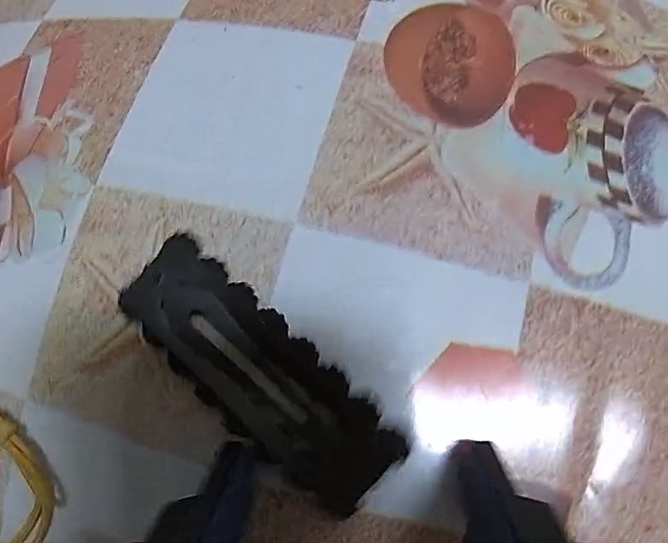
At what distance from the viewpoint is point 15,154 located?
153 millimetres

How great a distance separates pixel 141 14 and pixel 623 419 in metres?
0.203

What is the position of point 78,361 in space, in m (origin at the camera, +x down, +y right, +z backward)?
(0.023, -0.070, -0.131)

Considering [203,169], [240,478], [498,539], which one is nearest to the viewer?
[498,539]

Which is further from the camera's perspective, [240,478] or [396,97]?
[396,97]

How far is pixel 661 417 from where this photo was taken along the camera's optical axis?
11.9 cm

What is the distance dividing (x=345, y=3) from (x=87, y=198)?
104 millimetres

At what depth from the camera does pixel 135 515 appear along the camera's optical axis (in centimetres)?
11.9

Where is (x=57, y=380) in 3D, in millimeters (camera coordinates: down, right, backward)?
(28, -77, -130)

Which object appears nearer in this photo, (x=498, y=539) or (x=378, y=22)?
(x=498, y=539)

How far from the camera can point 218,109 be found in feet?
0.498

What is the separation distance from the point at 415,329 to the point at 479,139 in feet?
0.193

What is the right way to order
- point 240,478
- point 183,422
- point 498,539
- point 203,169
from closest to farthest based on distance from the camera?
point 498,539, point 240,478, point 183,422, point 203,169

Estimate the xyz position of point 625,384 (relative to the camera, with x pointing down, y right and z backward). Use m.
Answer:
(0.029, 0.077, -0.123)

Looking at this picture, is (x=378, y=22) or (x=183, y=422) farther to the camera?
(x=378, y=22)

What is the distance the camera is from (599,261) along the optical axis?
13.3cm

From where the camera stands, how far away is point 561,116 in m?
0.147

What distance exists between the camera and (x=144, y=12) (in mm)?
167

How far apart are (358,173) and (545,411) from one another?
0.262 ft

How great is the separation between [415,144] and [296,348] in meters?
0.069

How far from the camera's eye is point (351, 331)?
0.429 feet

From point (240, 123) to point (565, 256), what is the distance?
9.9cm

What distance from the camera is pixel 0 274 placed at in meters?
0.140
